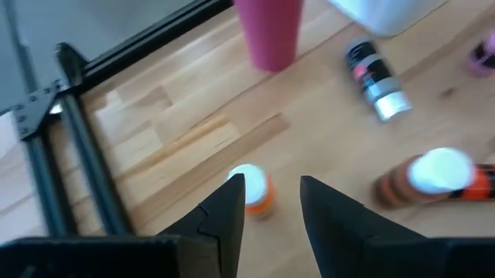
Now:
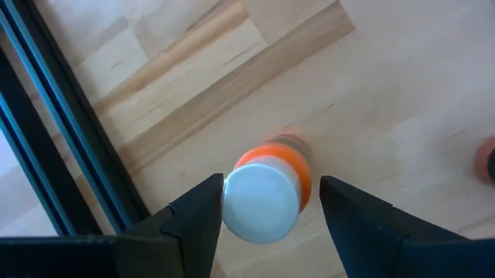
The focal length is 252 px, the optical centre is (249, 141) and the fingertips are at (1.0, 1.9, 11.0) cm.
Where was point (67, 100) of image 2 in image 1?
[101, 169]
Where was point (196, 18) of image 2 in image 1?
[197, 122]
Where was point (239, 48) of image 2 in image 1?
[224, 137]
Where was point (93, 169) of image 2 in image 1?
[111, 221]
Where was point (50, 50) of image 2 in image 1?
[93, 141]
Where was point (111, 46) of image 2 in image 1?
[137, 138]
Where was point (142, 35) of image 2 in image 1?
[160, 131]
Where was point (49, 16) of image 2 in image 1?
[95, 121]
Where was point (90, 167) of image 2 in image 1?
[109, 219]
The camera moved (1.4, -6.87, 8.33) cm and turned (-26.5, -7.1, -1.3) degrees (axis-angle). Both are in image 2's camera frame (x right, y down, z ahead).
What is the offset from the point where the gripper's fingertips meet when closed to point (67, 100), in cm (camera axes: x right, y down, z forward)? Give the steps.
In image 1: (101, 169)
Lens distortion: small
Without the rotation = (101, 169) rotated by (26.5, 7.1, 1.3) degrees = (134, 47)
Disparity in x = 134 - 67 = 67 px
Pixels from centre = 134 - 249 = -115 px
Depth = (focal length * move right - pixels from centre * move ahead) / disparity = (252 * 1.4 - (-115) * 8.33) / 67 = (352.8 - (-957.95)) / 67 = 1310.75 / 67 = 19.6 cm
Right of the camera ≈ -14.4 cm
Down from the camera ≈ -3.3 cm
From the fingertips = (right, down, depth) - fingertips = (-14.4, -3.3, 19.6) - (1.0, 1.9, 11.0) = (-15.4, -5.2, 8.6) cm
If I closed now, would that point be between the fingertips? no
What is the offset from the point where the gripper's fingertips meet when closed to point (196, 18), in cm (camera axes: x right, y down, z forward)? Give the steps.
In image 1: (197, 122)
Lens distortion: small
Without the rotation = (197, 122) rotated by (26.5, 7.1, 1.3) degrees = (226, -9)
Disparity in x = 226 - 196 = 30 px
Pixels from centre = 226 - 249 = -23 px
Depth = (focal length * move right - pixels from centre * move ahead) / disparity = (252 * 1.4 - (-23) * 8.33) / 30 = (352.8 - (-191.59)) / 30 = 544.39 / 30 = 18.1 cm
Right of the camera = (x - centre x) * depth / focal length = (196 - 249) * 18.1 / 252 = -3.8 cm
Down from the camera = (y - centre y) * depth / focal length = (18 - 141) * 18.1 / 252 = -8.8 cm
From the fingertips = (right, down, depth) - fingertips = (-3.8, -8.8, 18.1) - (1.0, 1.9, 11.0) = (-4.8, -10.7, 7.1) cm
If I closed now, would that point be between the fingertips? no
